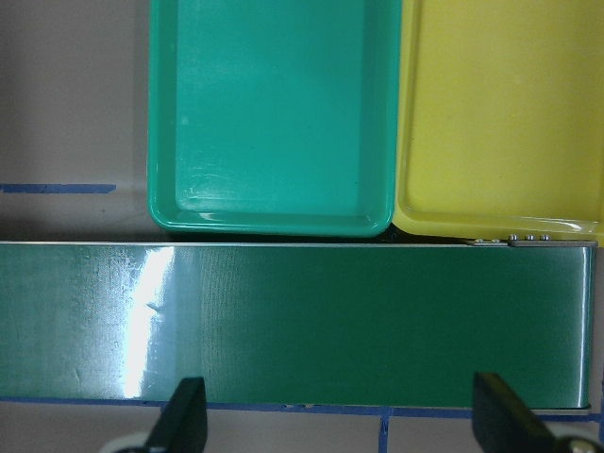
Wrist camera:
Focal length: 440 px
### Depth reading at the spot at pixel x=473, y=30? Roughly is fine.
The spot at pixel x=473, y=30 lies at roughly 45 cm from the camera.

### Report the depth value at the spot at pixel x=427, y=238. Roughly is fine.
Looking through the camera, the spot at pixel x=427, y=238 is about 46 cm away.

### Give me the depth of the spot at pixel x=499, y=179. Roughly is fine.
Seen from the camera, the spot at pixel x=499, y=179 lies at a depth of 46 cm.

